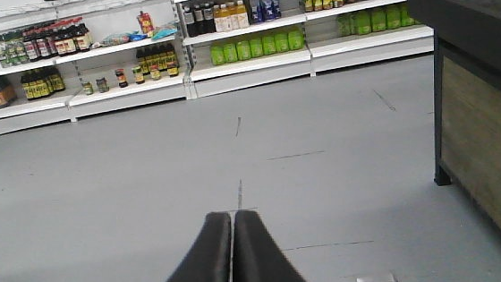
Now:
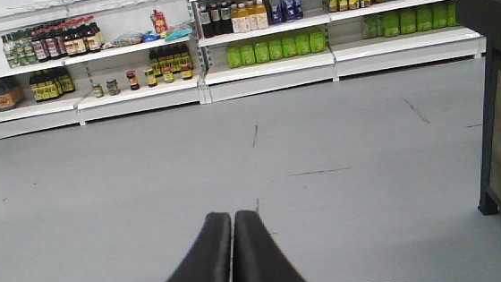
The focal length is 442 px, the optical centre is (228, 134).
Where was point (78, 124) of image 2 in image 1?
[69, 121]
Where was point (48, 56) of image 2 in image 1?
[39, 56]
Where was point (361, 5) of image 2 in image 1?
[335, 5]
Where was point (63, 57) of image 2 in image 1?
[54, 57]
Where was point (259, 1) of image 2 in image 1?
[240, 2]
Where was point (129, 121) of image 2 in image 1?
[118, 116]
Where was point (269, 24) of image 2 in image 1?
[250, 24]
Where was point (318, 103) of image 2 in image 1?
[296, 96]
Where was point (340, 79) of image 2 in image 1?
[316, 74]
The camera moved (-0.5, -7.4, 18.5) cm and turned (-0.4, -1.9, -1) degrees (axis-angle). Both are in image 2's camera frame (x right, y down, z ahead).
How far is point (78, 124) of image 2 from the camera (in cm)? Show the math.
Same point in image 1: (69, 121)
Lens distortion: small
Without the rotation = (69, 121) rotated by (0.4, 1.9, 1) degrees = (86, 115)
Disparity in y = 115 - 124 = -9 px, too small to triangulate
Depth by eye ≈ 327.4 cm
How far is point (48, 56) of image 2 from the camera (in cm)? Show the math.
Same point in image 1: (39, 56)
Lens distortion: small
Without the rotation = (39, 56) rotated by (0.4, 1.9, 1) degrees = (57, 51)
Disparity in x = 57 - 48 = 9 px, too small to triangulate
Depth by eye ≈ 324.5 cm
